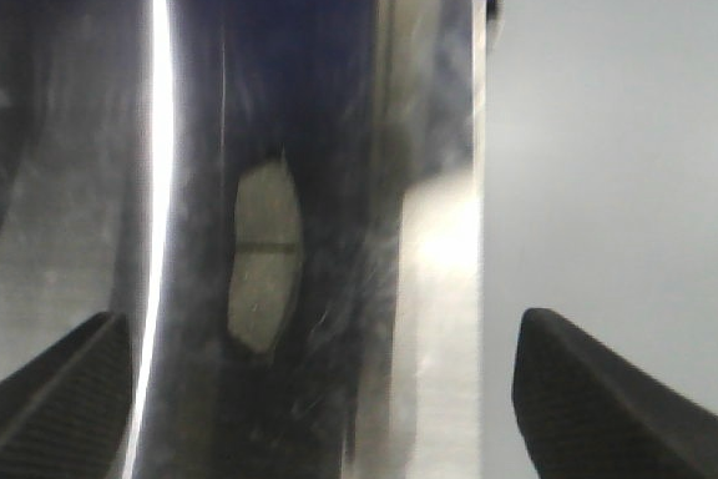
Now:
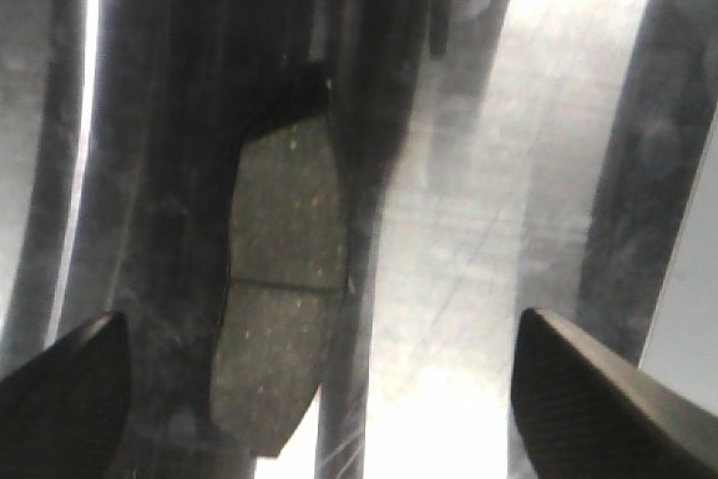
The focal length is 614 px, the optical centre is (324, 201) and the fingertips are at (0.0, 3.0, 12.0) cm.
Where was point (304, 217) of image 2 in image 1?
[274, 210]
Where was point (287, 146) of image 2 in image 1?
[262, 177]
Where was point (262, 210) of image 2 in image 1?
[251, 210]
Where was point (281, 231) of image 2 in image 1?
[261, 219]
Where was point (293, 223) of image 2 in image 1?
[268, 214]
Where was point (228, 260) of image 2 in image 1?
[234, 238]
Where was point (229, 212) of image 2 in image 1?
[234, 214]
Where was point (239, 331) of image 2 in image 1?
[241, 276]
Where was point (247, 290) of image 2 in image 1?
[244, 253]
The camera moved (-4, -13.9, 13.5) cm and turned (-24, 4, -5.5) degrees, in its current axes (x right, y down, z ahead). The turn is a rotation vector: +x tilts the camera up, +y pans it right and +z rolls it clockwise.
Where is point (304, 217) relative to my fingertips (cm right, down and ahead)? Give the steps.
In image 1: (274, 210)
Lens distortion: small
Corrected for the turn = (274, 210) rotated by (24, -4, 5.5) degrees = (236, -70)
Disparity in y = -70 - 217 = -287 px
Pixels from centre = -70 - 201 = -271 px
Depth = (focal length × move down - pixels from centre × move ahead) / disparity = (614 × (-13.9) - (-271) × 13.5) / (-287) = (-8534.6 - (-3658.5)) / (-287) = -4876.1 / (-287) = 17.0 cm
Right of the camera = (x - centre x) × depth / focal length = (304 - 324) × 17.0 / 614 = -0.6 cm
Down from the camera = (y - centre y) × depth / focal length = (217 - 201) × 17.0 / 614 = 0.4 cm
Offset = (right, down, depth) - fingertips = (-0.6, 0.4, 17.0) - (0.0, 3.0, 12.0) = (-0.6, -2.6, 5.0) cm
Between the fingers? no
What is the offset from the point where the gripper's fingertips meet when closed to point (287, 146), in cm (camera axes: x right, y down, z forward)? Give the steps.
In image 1: (262, 177)
Lens distortion: small
Corrected for the turn = (262, 177) rotated by (24, -4, 5.5) degrees = (224, -112)
Disparity in y = -112 - 146 = -258 px
Pixels from centre = -112 - 201 = -313 px
Depth = (focal length × move down - pixels from centre × move ahead) / disparity = (614 × (-13.9) - (-313) × 13.5) / (-258) = (-8534.6 - (-4225.5)) / (-258) = -4309.1 / (-258) = 16.7 cm
Right of the camera = (x - centre x) × depth / focal length = (287 - 324) × 16.7 / 614 = -1.0 cm
Down from the camera = (y - centre y) × depth / focal length = (146 - 201) × 16.7 / 614 = -1.5 cm
Offset = (right, down, depth) - fingertips = (-1.0, -1.5, 16.7) - (0.0, 3.0, 12.0) = (-1.0, -4.5, 4.7) cm
Between the fingers? no
